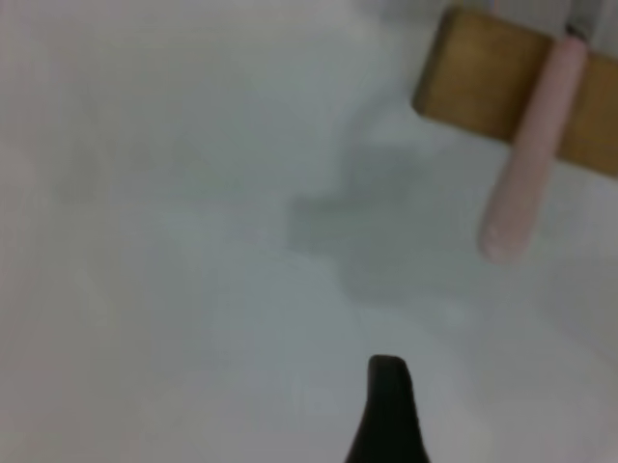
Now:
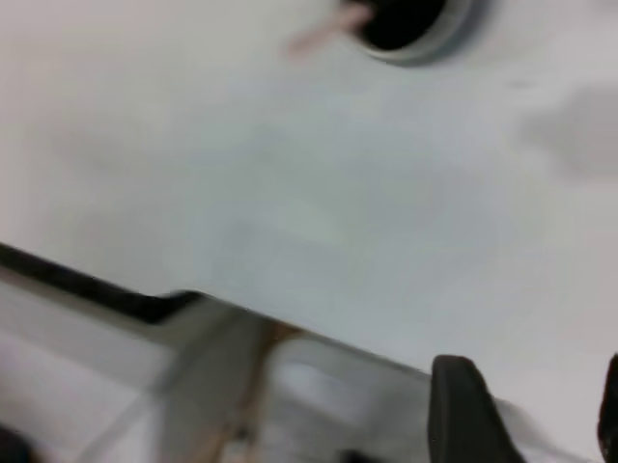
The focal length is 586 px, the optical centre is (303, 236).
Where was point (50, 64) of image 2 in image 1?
out of view
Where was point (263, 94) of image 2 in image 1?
out of view
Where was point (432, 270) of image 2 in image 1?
out of view
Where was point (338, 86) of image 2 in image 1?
out of view
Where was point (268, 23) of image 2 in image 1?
out of view
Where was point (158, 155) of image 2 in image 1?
out of view
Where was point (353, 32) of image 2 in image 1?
out of view
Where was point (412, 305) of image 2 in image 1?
out of view
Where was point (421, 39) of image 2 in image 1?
out of view
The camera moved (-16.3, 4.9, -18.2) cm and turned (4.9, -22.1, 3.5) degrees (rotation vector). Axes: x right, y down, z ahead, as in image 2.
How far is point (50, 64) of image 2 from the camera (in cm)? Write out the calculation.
Same point in image 1: out of view, so can't triangulate
Depth ≈ 58.4 cm
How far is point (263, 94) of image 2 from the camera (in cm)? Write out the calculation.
Same point in image 1: out of view, so can't triangulate
Depth ≈ 49.8 cm
